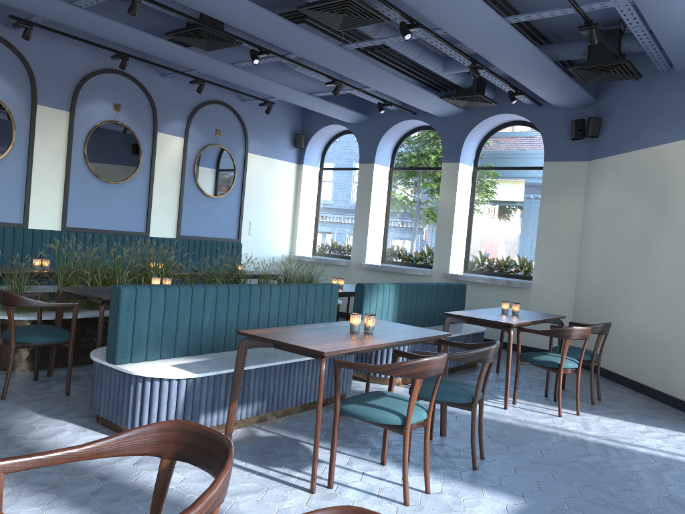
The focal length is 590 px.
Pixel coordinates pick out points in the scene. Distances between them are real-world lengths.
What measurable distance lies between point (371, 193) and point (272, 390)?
6.20m

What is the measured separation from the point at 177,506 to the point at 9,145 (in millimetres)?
5842

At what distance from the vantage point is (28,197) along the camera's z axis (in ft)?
23.9

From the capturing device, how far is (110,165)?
26.6ft

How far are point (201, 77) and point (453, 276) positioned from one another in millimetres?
4913

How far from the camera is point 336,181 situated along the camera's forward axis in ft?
36.6

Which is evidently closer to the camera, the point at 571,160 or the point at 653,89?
the point at 653,89

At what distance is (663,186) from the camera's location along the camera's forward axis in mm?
6309

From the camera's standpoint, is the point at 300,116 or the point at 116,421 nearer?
the point at 116,421

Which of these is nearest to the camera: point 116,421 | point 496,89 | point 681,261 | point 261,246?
point 116,421

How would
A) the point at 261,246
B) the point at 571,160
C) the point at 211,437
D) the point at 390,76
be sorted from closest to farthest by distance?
1. the point at 211,437
2. the point at 390,76
3. the point at 571,160
4. the point at 261,246

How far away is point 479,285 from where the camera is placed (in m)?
8.78

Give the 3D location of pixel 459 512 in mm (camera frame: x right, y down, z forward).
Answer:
(607, 1331, 3085)

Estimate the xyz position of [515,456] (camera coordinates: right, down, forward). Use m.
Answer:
(1.17, 1.35, 4.03)

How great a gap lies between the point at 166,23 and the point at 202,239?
10.8 ft

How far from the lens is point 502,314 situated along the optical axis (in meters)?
5.89

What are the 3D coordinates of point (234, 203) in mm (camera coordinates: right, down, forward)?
(-1807, -890, 9923)

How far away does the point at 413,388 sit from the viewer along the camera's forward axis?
309 centimetres

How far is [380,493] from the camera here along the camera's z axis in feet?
10.6

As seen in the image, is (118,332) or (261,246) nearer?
(118,332)

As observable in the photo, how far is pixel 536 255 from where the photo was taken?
8.27 metres

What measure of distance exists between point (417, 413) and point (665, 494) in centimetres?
168

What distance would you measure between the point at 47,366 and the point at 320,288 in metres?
2.48
